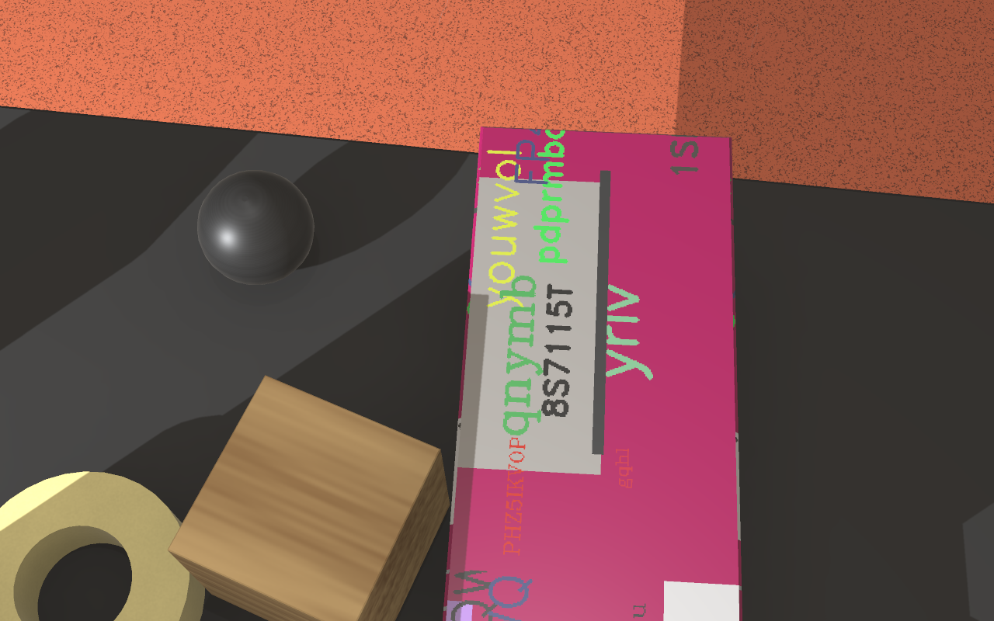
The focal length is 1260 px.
I'd like the distance from the camera to the ball @ 255,227. Reply in plain English.
Answer:
The depth of the ball @ 255,227 is 371 millimeters.
For the spot at 508,120 and the cube @ 314,512, whose distance to the camera is larger? Reply in plain English.
Answer:
Of the spot at 508,120 and the cube @ 314,512, the more remote from the camera is the spot at 508,120.
farther from camera: the spot at 742,373 or the spot at 526,297? Reply in plain English.
Answer:
When the spot at 742,373 and the spot at 526,297 are compared by camera distance, the farther is the spot at 742,373.
